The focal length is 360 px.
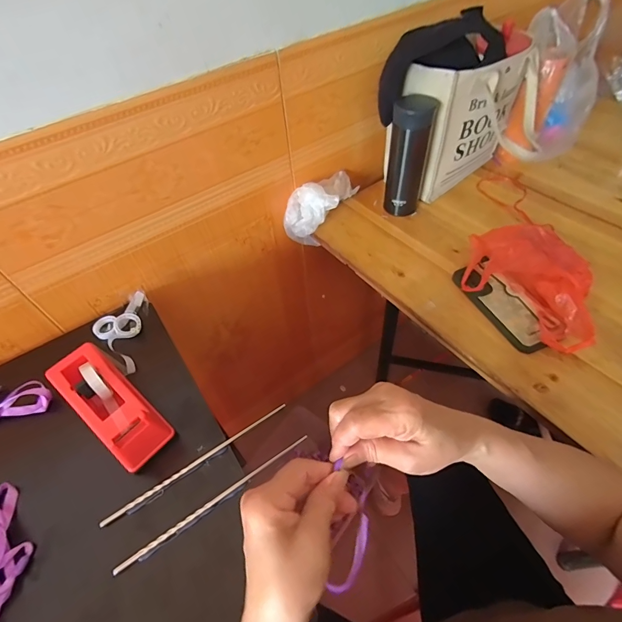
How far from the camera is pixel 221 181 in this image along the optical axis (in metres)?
0.577

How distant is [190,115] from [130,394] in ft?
1.219

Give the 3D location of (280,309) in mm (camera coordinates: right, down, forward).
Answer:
(-75, -5, 897)

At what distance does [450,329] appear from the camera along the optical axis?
1.712 feet

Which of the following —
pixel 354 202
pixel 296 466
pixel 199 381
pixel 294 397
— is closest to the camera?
pixel 296 466

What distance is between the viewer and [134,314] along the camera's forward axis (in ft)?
1.799

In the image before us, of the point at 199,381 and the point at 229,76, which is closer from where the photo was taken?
the point at 229,76

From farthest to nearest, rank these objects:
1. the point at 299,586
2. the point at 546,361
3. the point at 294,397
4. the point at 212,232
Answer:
the point at 294,397, the point at 212,232, the point at 546,361, the point at 299,586

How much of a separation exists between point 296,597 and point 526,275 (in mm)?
518

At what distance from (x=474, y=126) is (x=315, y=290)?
50.1 centimetres

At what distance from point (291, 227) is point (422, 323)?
12.26 inches

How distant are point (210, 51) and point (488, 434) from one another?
1.795ft

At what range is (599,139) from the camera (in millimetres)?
808

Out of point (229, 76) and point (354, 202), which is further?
point (354, 202)

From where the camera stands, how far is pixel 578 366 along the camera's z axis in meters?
0.470

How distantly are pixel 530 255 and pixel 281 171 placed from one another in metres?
0.433

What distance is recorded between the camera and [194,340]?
29.95 inches

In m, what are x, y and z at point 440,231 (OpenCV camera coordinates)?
(0.236, -0.146, 0.659)

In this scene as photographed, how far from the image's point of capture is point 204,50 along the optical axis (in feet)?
1.510

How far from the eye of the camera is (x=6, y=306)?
0.501 metres

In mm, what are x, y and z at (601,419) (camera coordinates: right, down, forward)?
(345, 129, 427)

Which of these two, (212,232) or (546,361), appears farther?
(212,232)

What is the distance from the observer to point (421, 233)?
66.0 centimetres
